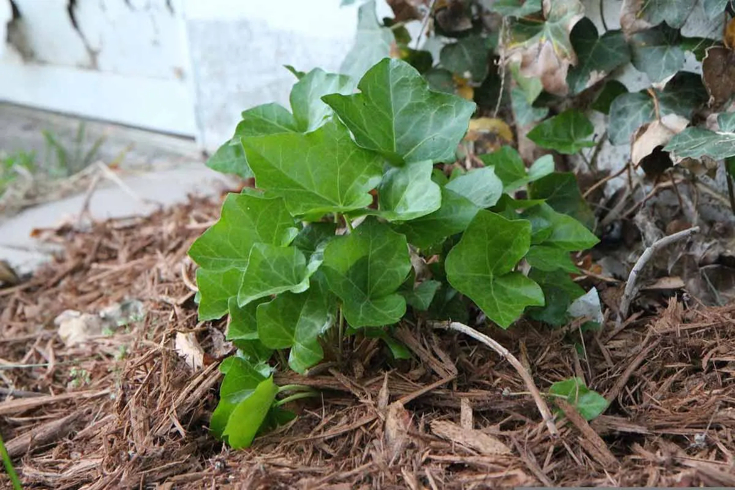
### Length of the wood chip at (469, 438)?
It measures roughly 4.2 centimeters.

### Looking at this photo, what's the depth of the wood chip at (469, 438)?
That's 51.9 centimeters.

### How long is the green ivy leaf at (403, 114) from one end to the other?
I'd say 8.0 centimeters.

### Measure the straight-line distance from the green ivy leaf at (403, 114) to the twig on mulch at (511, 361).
Best guess: 14.8 centimeters.

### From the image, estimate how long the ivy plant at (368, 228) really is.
Looks like 23.0 centimeters.

